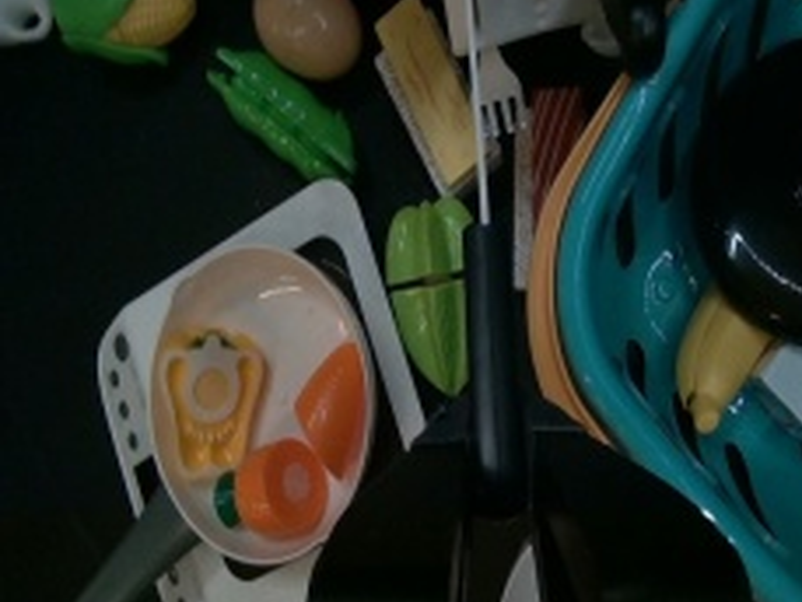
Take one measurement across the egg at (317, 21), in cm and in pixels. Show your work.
True size ≈ 5.4 cm
Edge pixels: (253, 21), (358, 21)
Apparent size = 358 − 253 = 105 px
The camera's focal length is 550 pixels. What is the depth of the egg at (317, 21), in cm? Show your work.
Distance = focal length × true size ÷ apparent size = 550 × 5.4 ÷ 105 = 28.3 cm
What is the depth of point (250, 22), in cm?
30.9
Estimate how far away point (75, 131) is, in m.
0.331
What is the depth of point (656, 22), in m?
0.156
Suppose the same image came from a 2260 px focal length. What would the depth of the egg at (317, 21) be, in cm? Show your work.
Distance = focal length × true size ÷ apparent size = 2260 × 5.4 ÷ 105 = 116.2 cm
